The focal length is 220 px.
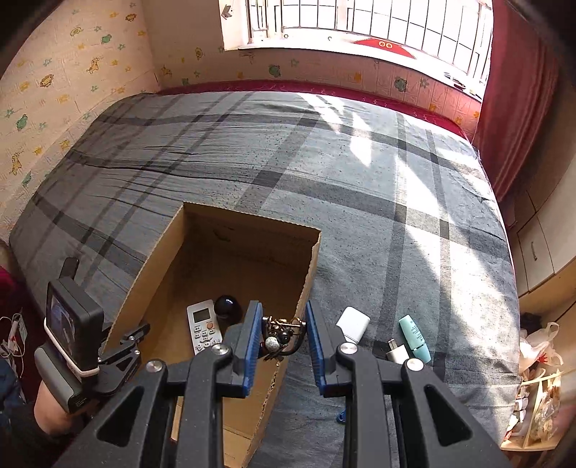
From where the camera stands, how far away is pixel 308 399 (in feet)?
0.86

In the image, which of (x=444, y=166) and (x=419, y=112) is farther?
(x=419, y=112)

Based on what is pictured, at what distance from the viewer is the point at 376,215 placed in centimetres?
42.9

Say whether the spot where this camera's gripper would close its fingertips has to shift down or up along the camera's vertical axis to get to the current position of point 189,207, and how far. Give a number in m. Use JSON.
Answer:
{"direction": "up", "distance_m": 0.102}

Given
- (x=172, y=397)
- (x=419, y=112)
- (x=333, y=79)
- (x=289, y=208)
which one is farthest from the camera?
(x=333, y=79)

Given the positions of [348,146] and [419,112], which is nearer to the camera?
[348,146]

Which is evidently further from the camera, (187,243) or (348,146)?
(348,146)

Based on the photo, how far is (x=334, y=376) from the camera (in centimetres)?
6.7

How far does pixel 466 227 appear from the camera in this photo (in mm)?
401

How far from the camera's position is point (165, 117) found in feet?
2.49

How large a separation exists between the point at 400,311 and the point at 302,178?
1.154 ft

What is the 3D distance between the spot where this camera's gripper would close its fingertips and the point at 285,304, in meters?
0.22

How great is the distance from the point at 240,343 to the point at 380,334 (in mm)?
299

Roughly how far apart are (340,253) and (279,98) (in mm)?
700

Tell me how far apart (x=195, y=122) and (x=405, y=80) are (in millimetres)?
1040

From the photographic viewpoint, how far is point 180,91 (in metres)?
1.09

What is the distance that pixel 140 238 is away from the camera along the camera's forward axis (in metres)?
0.43

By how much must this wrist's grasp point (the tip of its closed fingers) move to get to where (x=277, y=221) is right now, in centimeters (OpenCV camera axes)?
(-0.9, -7.3, 15.8)

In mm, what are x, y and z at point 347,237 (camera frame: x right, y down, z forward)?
(119, -23, 404)

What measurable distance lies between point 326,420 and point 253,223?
0.994ft

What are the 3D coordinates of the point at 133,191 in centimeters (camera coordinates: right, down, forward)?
(-43.6, -16.8, 51.7)

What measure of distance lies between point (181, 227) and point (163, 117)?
0.82 metres

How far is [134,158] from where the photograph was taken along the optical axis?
2.006ft

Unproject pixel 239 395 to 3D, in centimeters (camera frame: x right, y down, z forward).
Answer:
(-1.5, 4.9, 6.2)

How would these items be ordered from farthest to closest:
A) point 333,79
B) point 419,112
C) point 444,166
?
point 333,79 → point 419,112 → point 444,166

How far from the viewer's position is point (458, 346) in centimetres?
27.0

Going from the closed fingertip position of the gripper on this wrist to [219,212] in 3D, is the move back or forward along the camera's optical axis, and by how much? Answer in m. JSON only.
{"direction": "forward", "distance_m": 0.179}
